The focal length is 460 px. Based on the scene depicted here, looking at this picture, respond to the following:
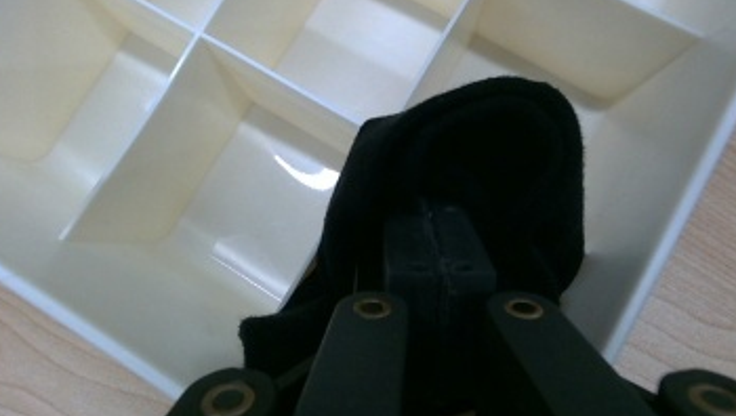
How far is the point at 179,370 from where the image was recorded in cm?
8.6

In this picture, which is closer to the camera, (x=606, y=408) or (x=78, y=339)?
(x=606, y=408)

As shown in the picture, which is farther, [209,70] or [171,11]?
[171,11]

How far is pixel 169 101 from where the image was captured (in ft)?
0.399

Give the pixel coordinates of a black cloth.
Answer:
(480, 152)

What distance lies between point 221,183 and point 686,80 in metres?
0.143

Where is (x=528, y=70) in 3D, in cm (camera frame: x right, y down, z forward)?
(5.7, -4.9, 16.0)

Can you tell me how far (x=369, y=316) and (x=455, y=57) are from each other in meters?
0.114

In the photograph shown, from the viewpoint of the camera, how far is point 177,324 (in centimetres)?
9.0

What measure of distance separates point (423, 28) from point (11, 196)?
140 millimetres

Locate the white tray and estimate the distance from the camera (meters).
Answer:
(30,259), 0.094 meters

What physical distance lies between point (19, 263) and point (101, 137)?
91mm

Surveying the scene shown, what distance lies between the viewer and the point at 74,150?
6.64 inches

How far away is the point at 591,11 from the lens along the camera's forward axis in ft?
0.402

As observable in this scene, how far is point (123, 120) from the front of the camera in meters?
0.169

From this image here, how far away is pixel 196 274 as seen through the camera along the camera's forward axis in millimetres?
157

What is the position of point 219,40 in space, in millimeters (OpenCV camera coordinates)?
(-42, -47, 129)

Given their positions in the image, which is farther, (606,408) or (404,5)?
(404,5)

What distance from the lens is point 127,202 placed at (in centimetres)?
12.9
